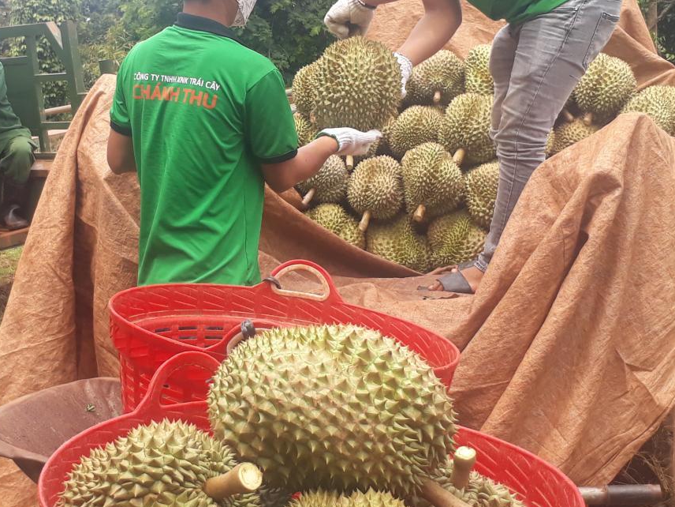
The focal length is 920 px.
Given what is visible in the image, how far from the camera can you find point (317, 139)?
8.87 ft

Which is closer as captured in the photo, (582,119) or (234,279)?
(234,279)

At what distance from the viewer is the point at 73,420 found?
2.05 m

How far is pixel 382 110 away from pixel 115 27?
18.8 metres

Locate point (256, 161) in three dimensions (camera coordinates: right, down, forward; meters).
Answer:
(-0.23, -0.26, 2.59)

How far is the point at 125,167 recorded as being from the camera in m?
2.77

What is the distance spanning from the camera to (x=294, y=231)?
142 inches

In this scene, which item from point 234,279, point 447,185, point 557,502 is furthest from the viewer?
point 447,185

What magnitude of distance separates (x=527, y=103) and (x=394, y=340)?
6.83 ft

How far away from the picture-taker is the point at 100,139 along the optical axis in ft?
10.1

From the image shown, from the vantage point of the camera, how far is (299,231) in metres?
3.61

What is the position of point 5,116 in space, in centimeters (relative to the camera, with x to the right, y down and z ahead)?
(-237, -98, 633)

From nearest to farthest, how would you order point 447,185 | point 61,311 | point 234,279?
point 234,279 < point 61,311 < point 447,185

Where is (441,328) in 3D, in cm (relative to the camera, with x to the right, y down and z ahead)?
(30, 22, 279)

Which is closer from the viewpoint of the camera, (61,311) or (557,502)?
(557,502)

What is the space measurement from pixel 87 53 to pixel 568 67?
18.1 metres

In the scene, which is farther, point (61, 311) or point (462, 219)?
point (462, 219)

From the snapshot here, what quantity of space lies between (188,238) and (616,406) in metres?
1.22

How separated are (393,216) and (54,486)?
2951 millimetres

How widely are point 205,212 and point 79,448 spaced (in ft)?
3.94

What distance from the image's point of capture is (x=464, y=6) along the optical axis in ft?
16.5

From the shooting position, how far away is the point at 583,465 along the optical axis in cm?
256

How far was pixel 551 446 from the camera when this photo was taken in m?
2.56
